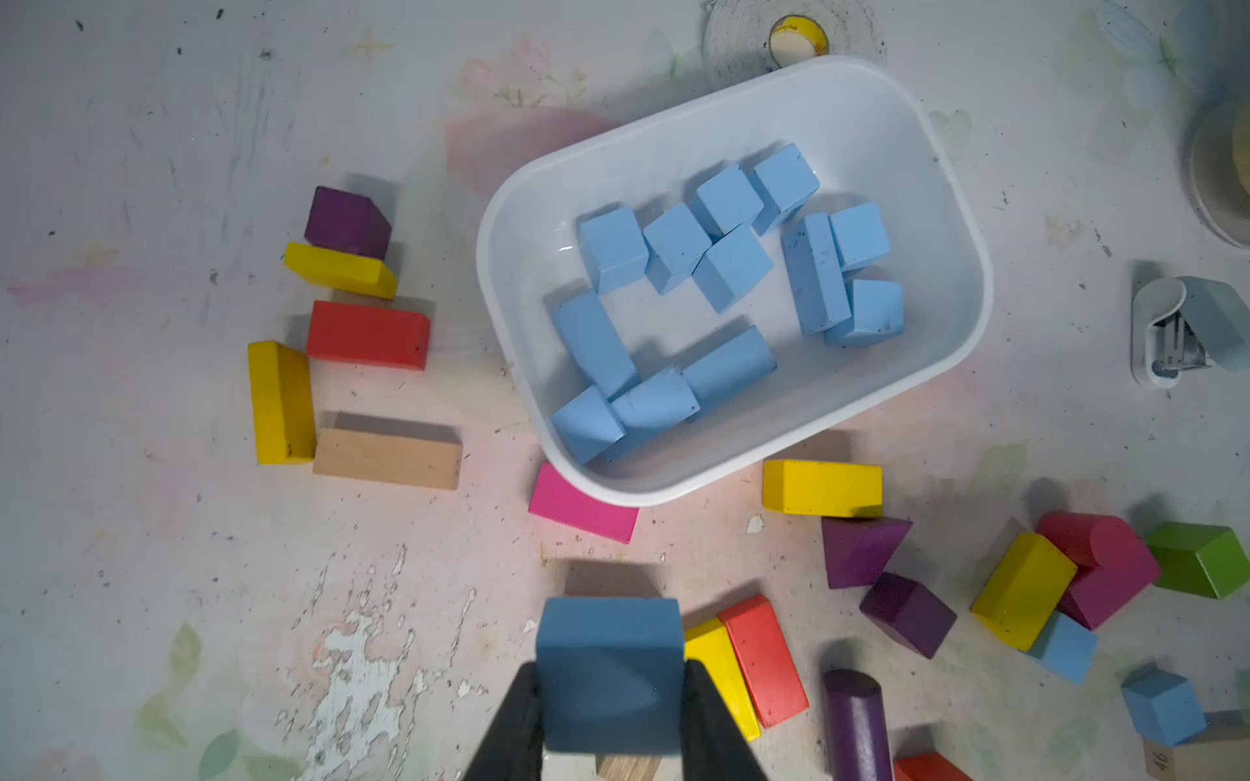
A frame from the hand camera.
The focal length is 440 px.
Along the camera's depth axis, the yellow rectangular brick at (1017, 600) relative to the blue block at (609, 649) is farther.
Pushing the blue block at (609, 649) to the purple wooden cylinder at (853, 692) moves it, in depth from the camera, farther
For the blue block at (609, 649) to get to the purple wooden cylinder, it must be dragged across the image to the right.
